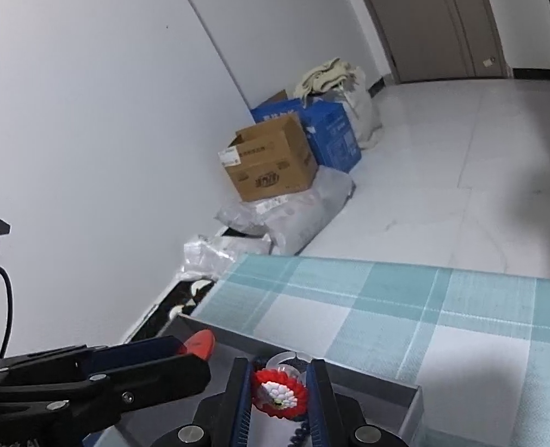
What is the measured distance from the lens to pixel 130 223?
0.966 metres

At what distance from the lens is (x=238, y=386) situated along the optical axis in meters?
0.092

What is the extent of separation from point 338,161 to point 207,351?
4.022 feet

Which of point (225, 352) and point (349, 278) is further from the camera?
point (349, 278)

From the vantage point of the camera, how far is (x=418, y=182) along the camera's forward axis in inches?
43.85

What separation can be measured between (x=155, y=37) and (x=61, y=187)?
0.590 metres

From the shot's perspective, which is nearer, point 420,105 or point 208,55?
point 208,55

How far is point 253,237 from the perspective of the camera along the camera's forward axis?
1144 mm

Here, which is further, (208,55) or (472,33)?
(472,33)

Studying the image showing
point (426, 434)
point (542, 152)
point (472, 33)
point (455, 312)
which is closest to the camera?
point (426, 434)

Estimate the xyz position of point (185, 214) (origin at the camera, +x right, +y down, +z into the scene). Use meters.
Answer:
(-0.302, -0.036, 1.118)

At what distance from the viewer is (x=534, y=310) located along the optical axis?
17.5cm

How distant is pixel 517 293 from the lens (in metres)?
0.193

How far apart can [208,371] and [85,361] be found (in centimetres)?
7.6

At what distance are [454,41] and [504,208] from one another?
159.4 cm

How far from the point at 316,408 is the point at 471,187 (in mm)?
1110

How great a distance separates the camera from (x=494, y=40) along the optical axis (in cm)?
158.0

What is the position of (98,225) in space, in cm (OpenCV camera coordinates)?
(-51.5, -1.2, 89.1)

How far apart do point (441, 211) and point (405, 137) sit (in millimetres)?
626

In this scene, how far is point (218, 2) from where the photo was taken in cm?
115.8

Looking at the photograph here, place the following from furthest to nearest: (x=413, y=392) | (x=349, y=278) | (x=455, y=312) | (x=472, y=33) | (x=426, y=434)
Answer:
1. (x=472, y=33)
2. (x=349, y=278)
3. (x=455, y=312)
4. (x=426, y=434)
5. (x=413, y=392)

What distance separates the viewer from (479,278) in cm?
22.0

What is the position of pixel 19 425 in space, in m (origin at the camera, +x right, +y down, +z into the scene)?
(-0.079, 0.056, 0.065)
